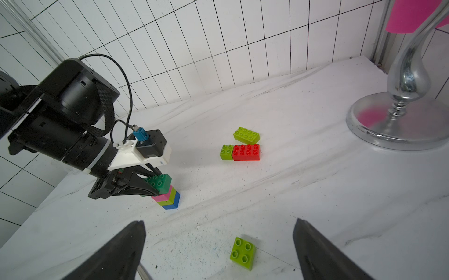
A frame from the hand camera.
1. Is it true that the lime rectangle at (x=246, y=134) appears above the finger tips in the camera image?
Yes.
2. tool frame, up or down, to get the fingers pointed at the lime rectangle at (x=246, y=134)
Down.
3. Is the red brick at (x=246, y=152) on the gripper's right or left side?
Right.
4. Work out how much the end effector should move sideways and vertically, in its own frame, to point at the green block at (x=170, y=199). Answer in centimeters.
Left 10.7 cm, down 17.0 cm.
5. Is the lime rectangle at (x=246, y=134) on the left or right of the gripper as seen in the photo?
Right.
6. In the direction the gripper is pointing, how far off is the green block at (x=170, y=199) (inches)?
7.4 in.
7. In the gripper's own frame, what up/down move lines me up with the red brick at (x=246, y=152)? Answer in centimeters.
Down 10.3 cm.
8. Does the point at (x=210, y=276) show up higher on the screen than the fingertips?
No.
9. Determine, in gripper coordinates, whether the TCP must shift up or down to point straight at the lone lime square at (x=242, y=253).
Down.
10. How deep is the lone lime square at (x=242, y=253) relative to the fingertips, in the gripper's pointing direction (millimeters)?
83 mm.
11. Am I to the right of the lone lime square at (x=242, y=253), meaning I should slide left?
No.
